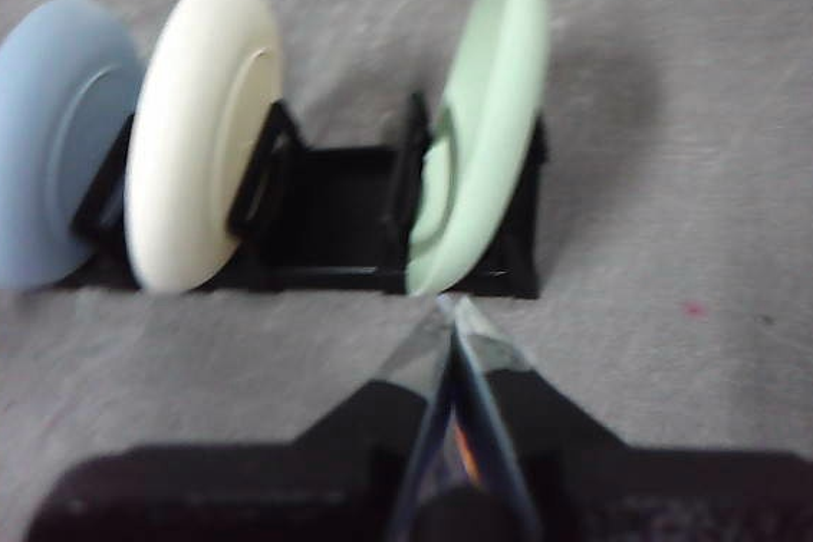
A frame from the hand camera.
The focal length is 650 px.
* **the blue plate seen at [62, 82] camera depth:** 365 mm
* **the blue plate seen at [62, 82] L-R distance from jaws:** 219 mm left
